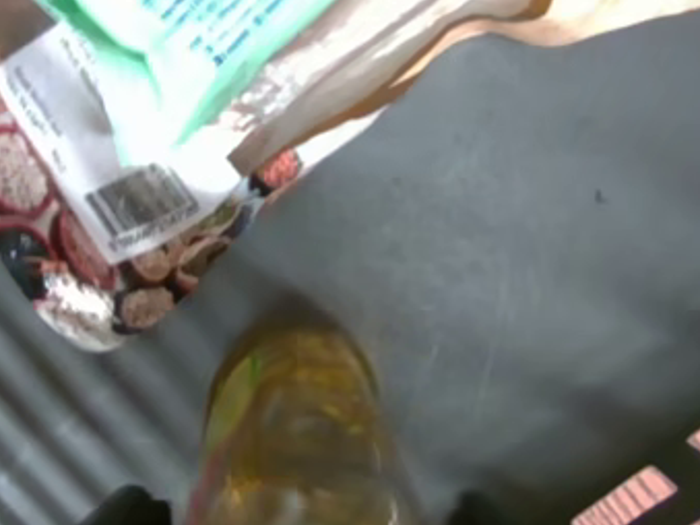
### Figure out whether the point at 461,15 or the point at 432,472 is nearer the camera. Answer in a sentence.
The point at 461,15 is closer.

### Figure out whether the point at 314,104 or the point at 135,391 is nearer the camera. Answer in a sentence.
The point at 314,104 is closer.

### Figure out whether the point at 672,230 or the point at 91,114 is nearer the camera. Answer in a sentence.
The point at 91,114 is closer.

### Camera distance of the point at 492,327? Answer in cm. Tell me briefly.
18.8cm.

